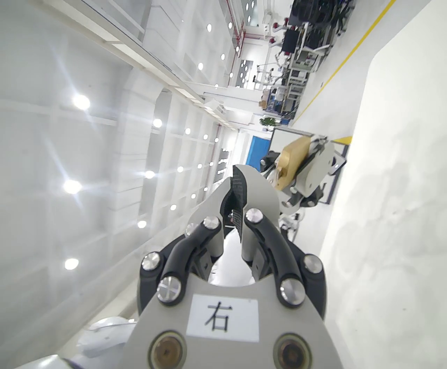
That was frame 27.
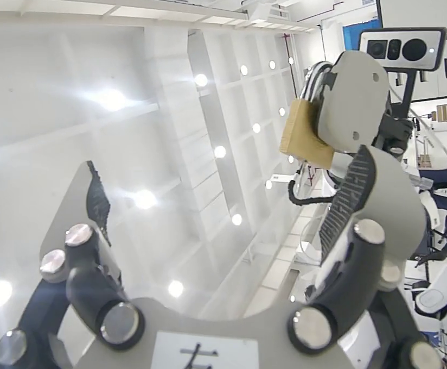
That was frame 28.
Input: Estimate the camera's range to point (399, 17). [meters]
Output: 1.61
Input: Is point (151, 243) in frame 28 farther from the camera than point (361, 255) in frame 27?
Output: Yes.
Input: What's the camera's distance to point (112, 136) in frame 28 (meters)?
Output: 3.82
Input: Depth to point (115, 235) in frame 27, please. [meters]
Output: 3.73
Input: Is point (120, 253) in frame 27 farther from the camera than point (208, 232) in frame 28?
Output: No.
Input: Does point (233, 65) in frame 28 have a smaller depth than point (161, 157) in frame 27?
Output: No.
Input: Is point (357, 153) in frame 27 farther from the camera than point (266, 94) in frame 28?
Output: No.
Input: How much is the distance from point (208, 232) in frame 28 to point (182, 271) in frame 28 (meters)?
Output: 0.89
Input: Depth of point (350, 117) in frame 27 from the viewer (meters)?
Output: 2.10
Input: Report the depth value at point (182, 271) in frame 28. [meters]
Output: 4.82
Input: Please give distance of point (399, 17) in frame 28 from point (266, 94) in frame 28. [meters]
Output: 4.92
